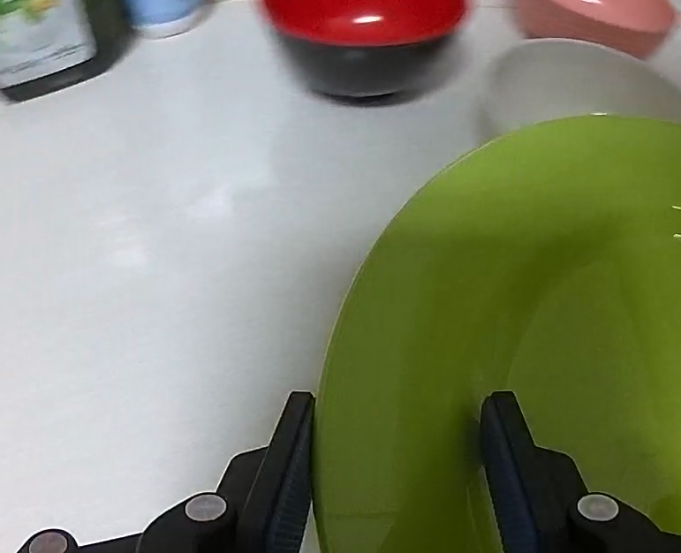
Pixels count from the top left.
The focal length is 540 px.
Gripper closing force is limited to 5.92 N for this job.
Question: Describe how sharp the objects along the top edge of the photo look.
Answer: They look soft and somewhat blurred.

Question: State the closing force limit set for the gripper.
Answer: The gripper's closing force is limited to 5.92 N.

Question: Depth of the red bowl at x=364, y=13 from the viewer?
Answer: Its depth is about 315 millimeters.

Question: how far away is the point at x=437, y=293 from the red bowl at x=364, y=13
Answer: Estimated: 253 millimeters.

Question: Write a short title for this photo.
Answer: Gripper at the Green Plate's Rim

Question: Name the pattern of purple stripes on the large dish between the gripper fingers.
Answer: No stripes; it's plain green.

